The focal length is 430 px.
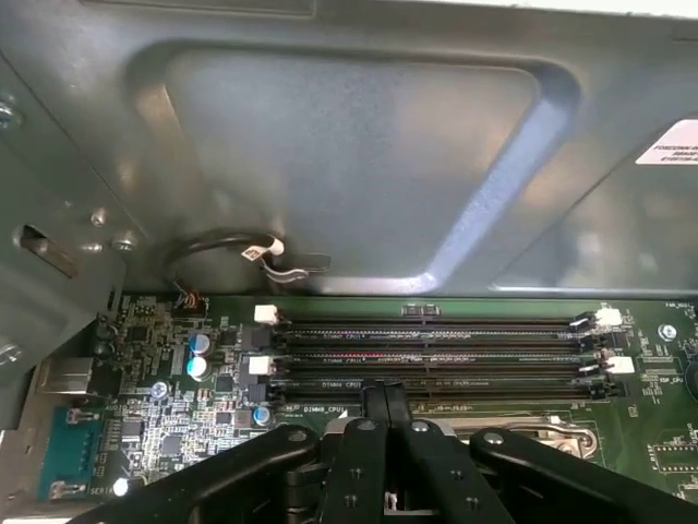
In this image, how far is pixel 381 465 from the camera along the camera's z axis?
91 mm

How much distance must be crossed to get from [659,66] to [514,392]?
0.140 m

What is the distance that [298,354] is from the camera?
0.598ft

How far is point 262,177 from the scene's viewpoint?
116 mm

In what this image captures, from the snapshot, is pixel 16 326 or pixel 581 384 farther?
pixel 581 384

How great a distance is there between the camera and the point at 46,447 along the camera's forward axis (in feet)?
0.495

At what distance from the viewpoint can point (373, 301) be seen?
0.638 feet

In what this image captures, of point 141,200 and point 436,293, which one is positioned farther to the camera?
point 436,293

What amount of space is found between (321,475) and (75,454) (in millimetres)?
109

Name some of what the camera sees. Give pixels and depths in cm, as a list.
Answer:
- case wall (350,165): 11.3 cm

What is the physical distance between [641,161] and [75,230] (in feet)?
0.493

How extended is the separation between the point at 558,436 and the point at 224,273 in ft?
0.499

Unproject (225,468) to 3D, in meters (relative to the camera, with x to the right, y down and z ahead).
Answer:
(-0.026, 0.042, 0.089)

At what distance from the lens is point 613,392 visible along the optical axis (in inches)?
6.88

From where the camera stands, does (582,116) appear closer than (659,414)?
Yes

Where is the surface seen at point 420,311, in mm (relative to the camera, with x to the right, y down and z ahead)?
(32, 20, 194)

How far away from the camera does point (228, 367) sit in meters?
0.179

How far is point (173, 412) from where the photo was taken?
171 millimetres
